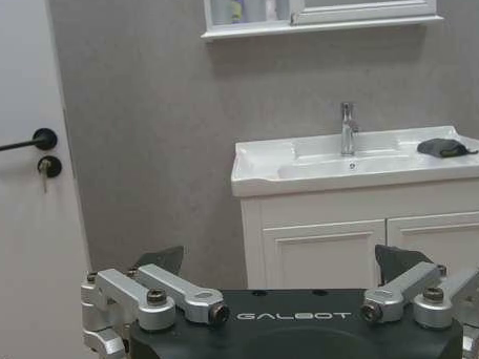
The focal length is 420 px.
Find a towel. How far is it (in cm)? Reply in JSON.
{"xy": [443, 148], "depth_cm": 130.5}
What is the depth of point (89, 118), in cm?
149.0
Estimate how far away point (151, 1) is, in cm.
142.1
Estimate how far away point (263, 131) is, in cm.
150.8
